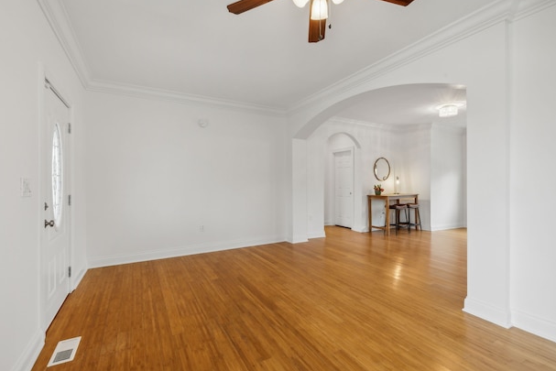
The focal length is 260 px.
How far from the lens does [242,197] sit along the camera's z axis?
503 cm

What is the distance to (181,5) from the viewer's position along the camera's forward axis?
7.26 ft

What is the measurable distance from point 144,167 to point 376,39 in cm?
375

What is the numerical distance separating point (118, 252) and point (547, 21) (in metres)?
5.55

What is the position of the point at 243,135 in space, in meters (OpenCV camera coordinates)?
(-0.69, -0.99, 5.04)

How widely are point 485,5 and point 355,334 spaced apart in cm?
299

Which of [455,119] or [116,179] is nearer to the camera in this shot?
[116,179]

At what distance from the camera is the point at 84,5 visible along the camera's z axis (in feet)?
7.20

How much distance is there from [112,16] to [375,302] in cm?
375

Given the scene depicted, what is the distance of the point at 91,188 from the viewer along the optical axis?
3798mm

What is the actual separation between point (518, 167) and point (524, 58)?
0.91 meters

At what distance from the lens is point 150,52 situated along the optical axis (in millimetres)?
2995

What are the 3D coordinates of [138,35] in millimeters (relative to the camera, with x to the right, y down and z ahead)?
(-1439, -1551, 2642)

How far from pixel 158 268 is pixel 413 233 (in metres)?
5.69

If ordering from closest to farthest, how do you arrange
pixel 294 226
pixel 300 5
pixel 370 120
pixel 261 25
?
1. pixel 300 5
2. pixel 261 25
3. pixel 294 226
4. pixel 370 120

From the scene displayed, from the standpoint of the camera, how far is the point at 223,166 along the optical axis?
190 inches

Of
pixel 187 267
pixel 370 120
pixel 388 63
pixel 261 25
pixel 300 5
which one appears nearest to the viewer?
pixel 300 5

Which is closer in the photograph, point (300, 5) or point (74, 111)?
point (300, 5)

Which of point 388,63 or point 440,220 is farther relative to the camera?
point 440,220

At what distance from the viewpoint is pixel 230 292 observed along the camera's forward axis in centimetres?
292

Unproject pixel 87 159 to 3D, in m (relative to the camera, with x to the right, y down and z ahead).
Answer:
(-2.83, -0.38, 3.78)

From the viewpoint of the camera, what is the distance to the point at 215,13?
7.59 feet

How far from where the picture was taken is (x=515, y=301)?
2.21 metres
